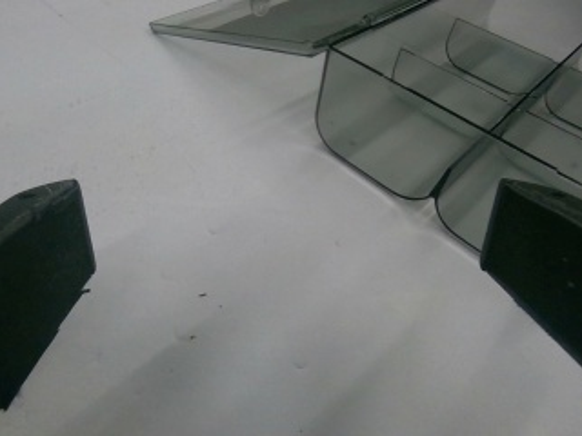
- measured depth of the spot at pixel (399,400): 4.5 inches
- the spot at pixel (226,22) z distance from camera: 9.5 inches
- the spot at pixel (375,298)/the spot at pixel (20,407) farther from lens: the spot at pixel (375,298)
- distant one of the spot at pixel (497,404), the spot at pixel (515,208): the spot at pixel (497,404)
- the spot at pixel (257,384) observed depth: 4.4 inches
